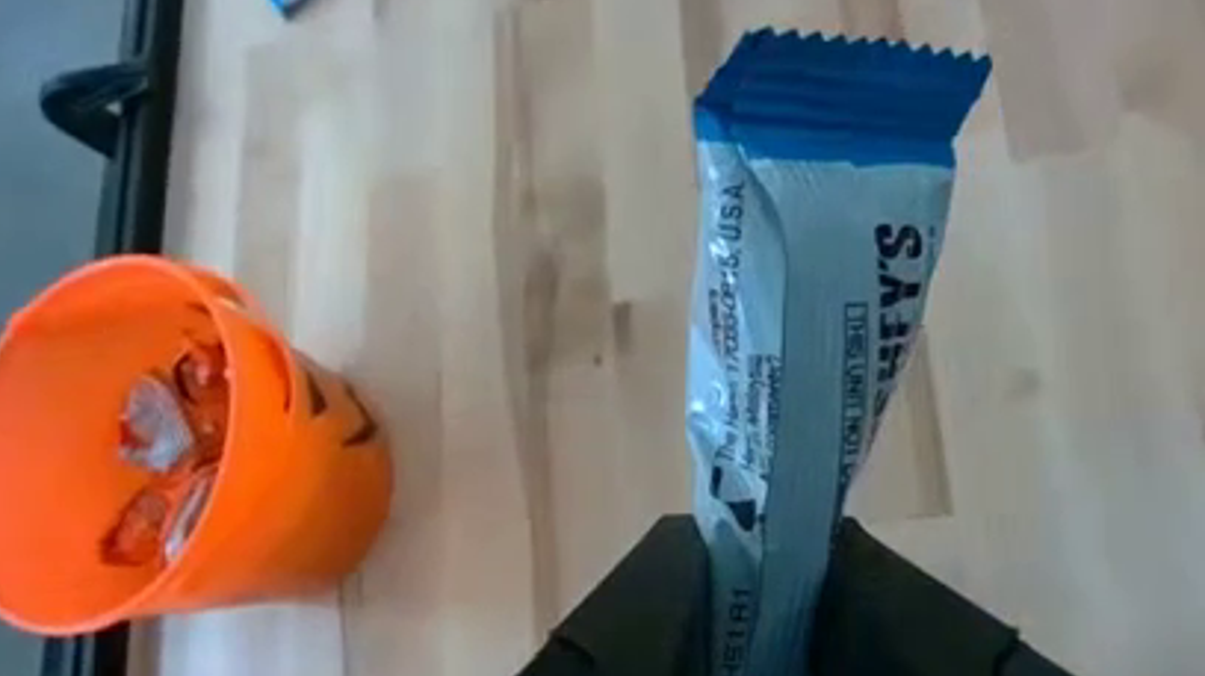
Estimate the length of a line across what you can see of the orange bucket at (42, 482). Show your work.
True span ≈ 14.4 cm
Opposite edges: (127, 258), (191, 609)
Span in pixels = √((191 - 127)² + (609 - 258)²) = 357 px
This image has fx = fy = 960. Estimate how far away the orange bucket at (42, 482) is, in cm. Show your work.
Depth = focal length × true span / span in pixels = 960 × 14.4 / 357 = 38.7 cm
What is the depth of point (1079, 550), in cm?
33.8
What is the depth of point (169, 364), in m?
0.426
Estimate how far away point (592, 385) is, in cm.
42.2
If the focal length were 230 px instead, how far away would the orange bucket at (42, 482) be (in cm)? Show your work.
Depth = focal length × true span / span in pixels = 230 × 14.4 / 357 = 9.3 cm
